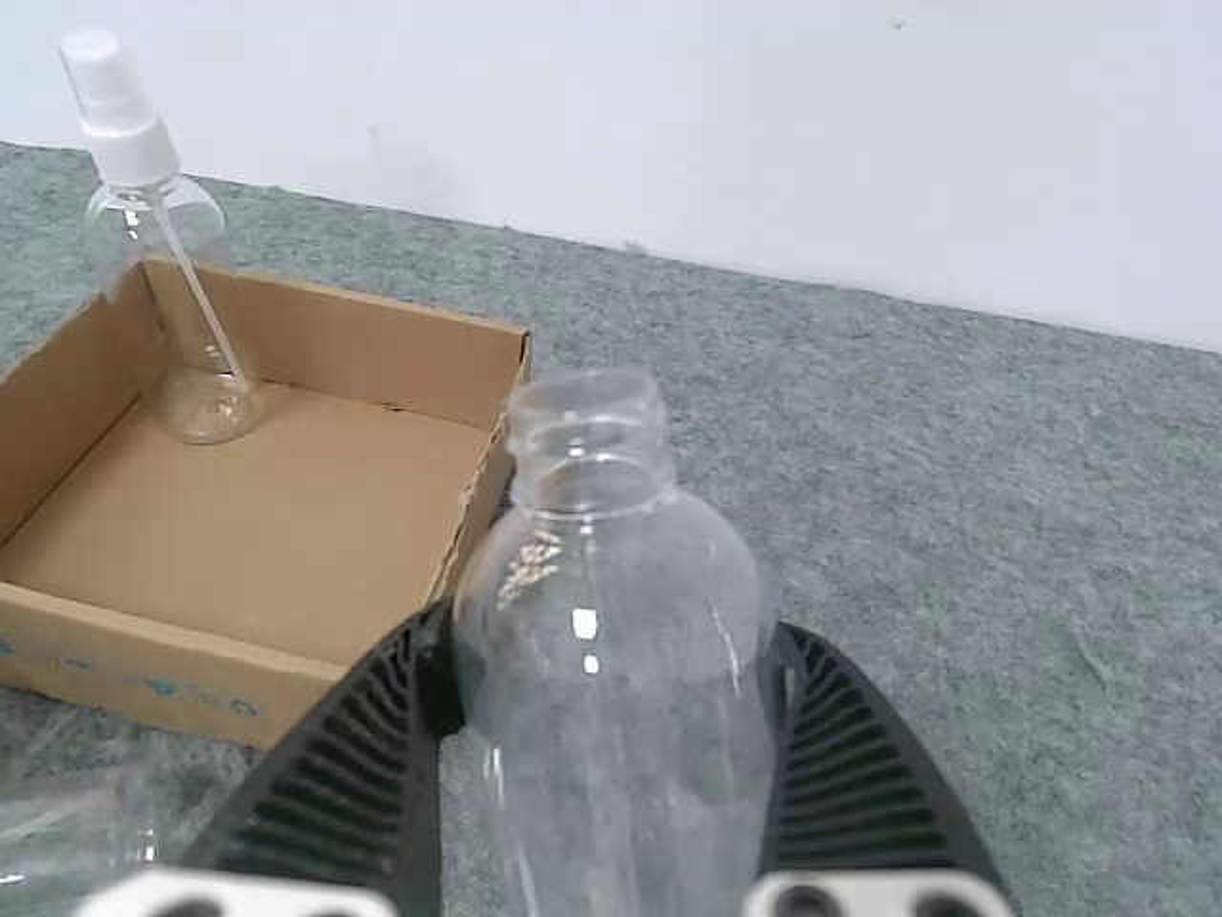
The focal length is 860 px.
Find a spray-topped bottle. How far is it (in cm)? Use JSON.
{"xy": [149, 214], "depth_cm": 27.5}
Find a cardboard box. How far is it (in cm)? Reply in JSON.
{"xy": [193, 587], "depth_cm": 29.1}
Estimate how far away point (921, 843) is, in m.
0.081
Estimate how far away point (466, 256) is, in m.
0.453
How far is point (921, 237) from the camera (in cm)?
45.4
